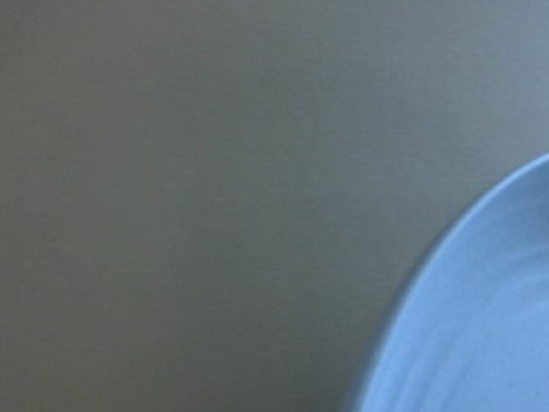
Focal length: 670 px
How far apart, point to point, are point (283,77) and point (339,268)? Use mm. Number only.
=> 76
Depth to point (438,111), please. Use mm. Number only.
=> 278
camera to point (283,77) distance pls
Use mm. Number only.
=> 254
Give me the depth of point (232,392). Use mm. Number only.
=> 238
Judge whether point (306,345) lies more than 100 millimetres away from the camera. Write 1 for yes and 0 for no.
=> 1
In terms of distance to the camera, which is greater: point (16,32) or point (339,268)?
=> point (339,268)
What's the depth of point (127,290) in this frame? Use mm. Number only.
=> 227
